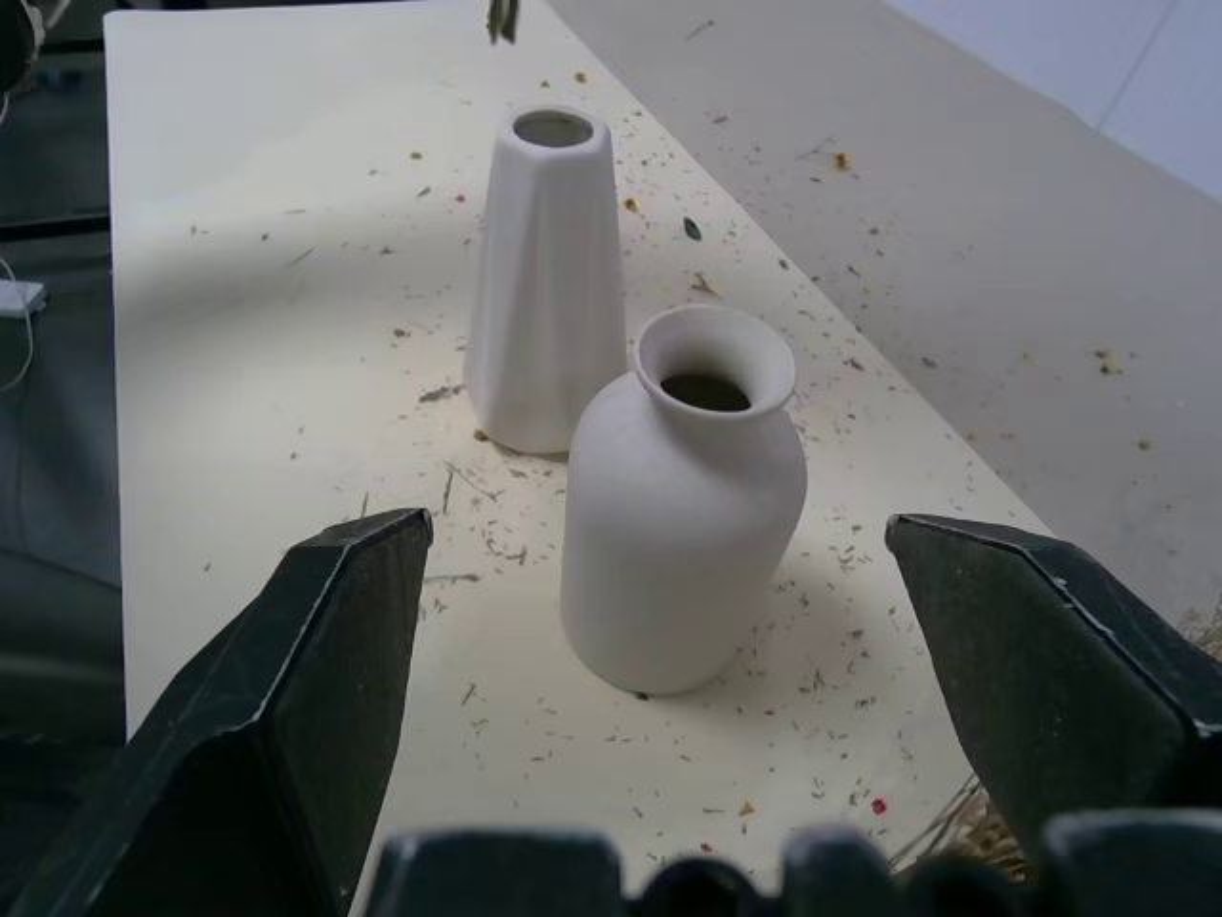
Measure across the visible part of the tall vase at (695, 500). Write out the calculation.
Actual span ~ 7.1 cm
Endpoints: (567, 492), (801, 507)
Span in pixels = sqrt((801 - 567)**2 + (507 - 492)**2) = 234 px
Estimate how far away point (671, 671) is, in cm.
26.8
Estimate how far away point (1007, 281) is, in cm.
50.2
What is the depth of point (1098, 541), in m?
0.36
